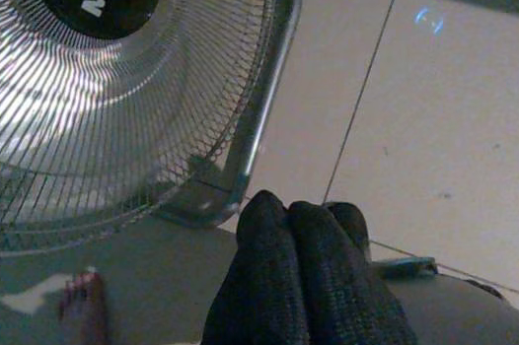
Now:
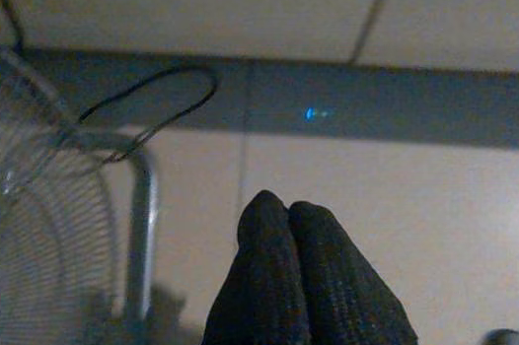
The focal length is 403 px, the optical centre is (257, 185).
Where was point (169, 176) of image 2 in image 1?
[313, 9]
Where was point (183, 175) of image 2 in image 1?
[327, 11]
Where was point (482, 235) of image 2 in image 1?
out of view
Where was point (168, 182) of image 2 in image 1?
[311, 14]
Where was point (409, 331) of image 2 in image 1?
on the gripper
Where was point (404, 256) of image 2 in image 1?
out of view
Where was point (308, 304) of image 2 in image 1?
on the gripper
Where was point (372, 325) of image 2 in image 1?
on the gripper
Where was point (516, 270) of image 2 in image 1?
out of view
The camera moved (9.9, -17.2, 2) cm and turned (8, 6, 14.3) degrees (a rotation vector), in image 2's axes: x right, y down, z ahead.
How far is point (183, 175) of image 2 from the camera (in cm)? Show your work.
Same point in image 1: (327, 11)
Lens distortion: small
With the camera's turn undone = (327, 11) rotated by (-8, -6, -14.3) degrees = (246, 69)
Parallax in y = 69 − 175 = -106 px
Pixels from centre = 69 − 185 = -116 px
Depth = (focal length × move down − pixels from centre × move ahead) ÷ parallax = (403 × (-17.2) − (-116) × 2) ÷ (-106) = (-6931.6 − (-232)) ÷ (-106) = -6699.6 ÷ (-106) = 63.2 cm
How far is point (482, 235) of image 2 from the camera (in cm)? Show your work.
Same point in image 1: out of view, so can't triangulate
Depth by eye ≈ 58.4 cm
